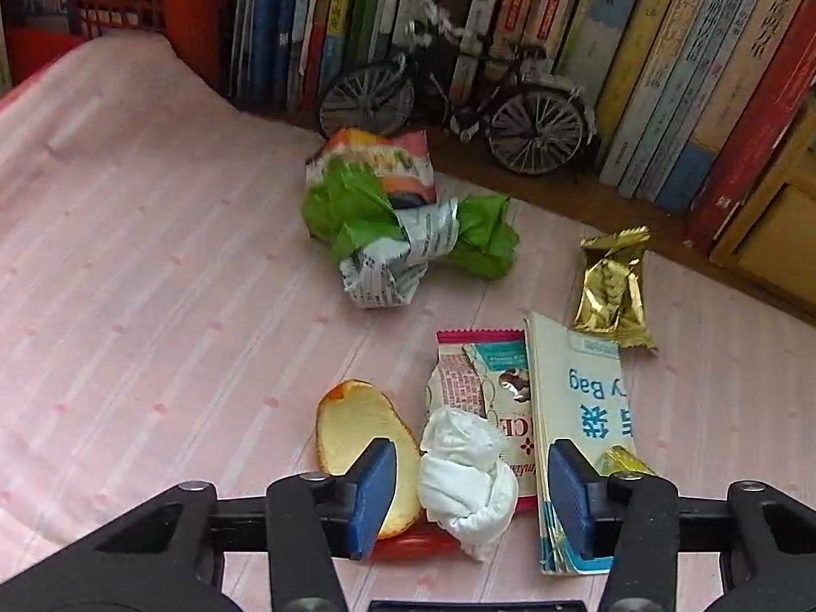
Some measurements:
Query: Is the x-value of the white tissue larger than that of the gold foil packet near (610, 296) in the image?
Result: no
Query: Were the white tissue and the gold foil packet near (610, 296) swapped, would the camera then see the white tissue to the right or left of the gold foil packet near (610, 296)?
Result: right
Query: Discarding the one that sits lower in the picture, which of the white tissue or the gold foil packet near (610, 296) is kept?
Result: the gold foil packet
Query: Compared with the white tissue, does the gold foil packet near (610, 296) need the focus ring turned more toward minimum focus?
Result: no
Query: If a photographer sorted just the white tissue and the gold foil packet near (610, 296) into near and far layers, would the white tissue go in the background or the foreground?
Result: the foreground
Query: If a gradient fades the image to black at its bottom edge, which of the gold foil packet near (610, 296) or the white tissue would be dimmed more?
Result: the white tissue
